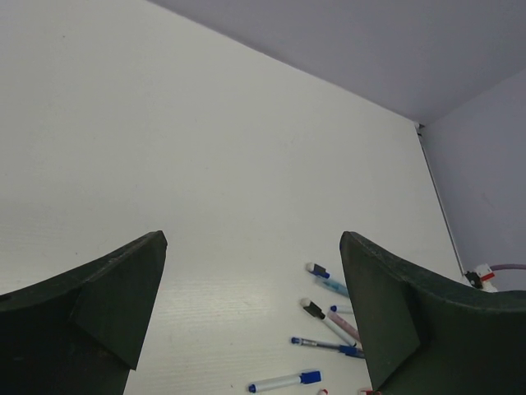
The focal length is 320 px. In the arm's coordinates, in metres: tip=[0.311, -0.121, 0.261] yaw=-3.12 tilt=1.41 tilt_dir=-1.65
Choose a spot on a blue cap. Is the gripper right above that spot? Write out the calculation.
Blue cap: at (307, 378)
Going straight down, the gripper lands at: (133, 314)
Gap right in the image: about 0.226 m
Gap up in the image: about -0.061 m
Image right, in the arm's axes = (cos(yaw), sin(yaw)) = (cos(-3.12), sin(-3.12)) = (-1.000, -0.022)
Image up, in the arm's axes = (-sin(yaw), cos(yaw)) = (0.022, -1.000)
Move = gap right * image right + gap up * image up = 0.226 * (-1.000, -0.022) + (-0.061) * (0.022, -1.000) = (-0.227, 0.056) m
Goal = tip + move = (0.311, -0.121) + (-0.227, 0.056) = (0.084, -0.065) m
Length of the move = sqrt((-0.227)^2 + 0.056^2) = 0.234 m
Lined up (within 0.02 m)? 0.234 >= 0.02, so no
